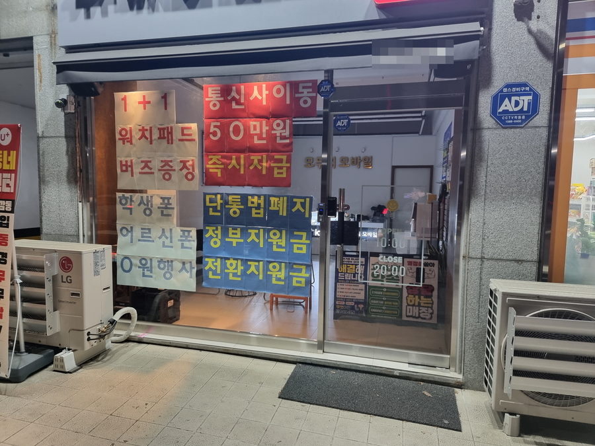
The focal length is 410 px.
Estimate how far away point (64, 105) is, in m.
3.595
